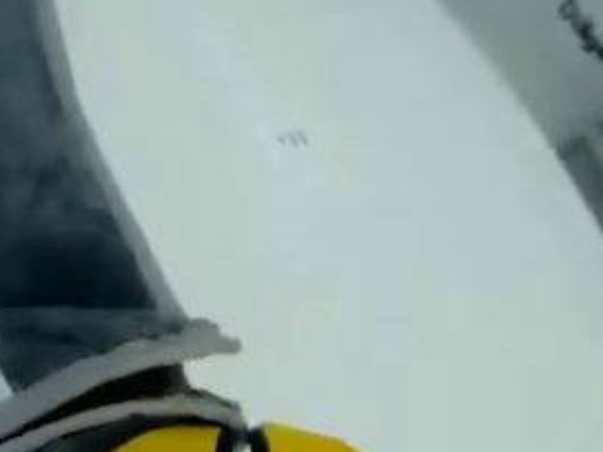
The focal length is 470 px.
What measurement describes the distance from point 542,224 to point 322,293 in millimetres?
362

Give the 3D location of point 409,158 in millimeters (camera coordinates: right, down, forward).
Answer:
(87, -53, 368)

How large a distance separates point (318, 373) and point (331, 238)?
8.1 cm

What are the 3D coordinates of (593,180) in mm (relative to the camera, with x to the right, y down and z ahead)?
(1436, -203, 1976)

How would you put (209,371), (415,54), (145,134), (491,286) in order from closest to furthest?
(209,371) < (145,134) < (491,286) < (415,54)

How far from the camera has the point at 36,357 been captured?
124 millimetres

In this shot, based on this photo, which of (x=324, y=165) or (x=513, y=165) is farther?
(x=513, y=165)

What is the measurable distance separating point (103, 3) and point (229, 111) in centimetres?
11.3

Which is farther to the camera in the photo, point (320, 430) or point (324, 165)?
point (324, 165)

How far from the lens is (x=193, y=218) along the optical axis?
218 millimetres

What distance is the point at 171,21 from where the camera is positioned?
28.8 centimetres

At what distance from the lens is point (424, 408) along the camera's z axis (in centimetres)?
24.3

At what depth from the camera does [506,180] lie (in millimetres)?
481

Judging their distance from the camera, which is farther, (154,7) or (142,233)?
(154,7)

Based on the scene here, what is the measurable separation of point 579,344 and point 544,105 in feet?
6.88

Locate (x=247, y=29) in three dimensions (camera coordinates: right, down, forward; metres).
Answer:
(-0.038, -0.149, 0.335)

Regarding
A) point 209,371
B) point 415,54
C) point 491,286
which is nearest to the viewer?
point 209,371

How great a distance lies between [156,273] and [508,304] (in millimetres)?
284

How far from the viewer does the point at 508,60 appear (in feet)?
7.16

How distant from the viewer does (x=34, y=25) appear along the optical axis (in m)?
0.20

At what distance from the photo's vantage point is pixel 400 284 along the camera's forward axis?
0.28 metres

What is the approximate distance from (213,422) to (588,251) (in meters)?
0.62

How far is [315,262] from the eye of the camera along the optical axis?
250mm
